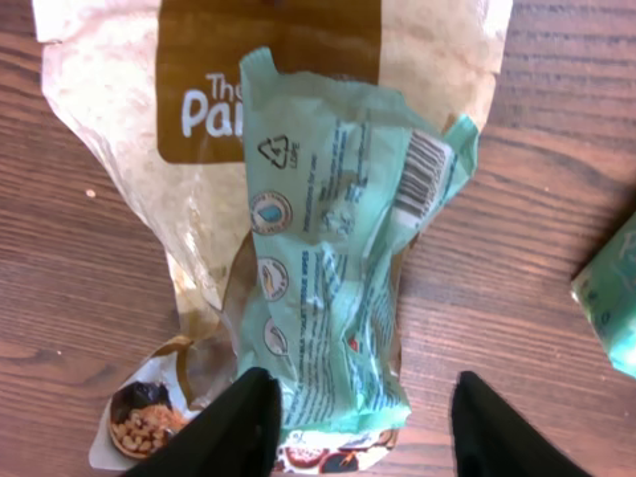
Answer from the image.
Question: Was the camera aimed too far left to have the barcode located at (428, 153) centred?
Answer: Yes

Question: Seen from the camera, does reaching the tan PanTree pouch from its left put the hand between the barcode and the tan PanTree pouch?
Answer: No

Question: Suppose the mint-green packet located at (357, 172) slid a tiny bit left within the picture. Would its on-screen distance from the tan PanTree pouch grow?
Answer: No

